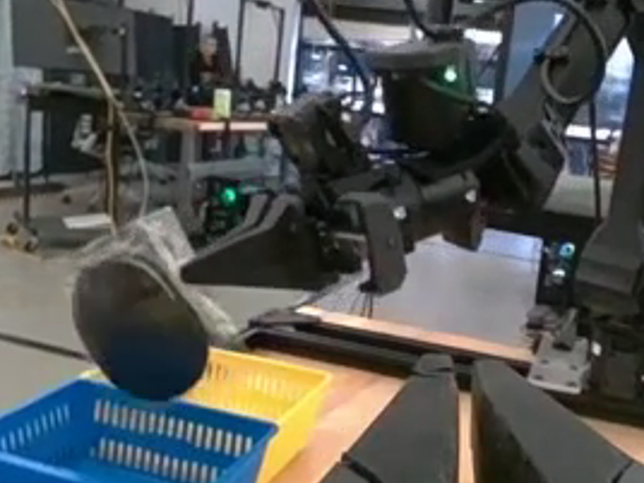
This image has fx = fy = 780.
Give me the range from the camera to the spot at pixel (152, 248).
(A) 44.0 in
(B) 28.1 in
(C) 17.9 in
C
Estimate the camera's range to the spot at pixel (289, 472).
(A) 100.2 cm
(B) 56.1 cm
B
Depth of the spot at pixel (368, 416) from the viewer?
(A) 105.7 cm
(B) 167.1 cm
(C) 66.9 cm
C
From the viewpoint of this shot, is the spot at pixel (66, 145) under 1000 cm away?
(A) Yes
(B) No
A
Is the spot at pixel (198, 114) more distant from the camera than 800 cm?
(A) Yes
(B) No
B
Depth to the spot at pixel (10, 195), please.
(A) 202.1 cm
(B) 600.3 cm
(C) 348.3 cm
B
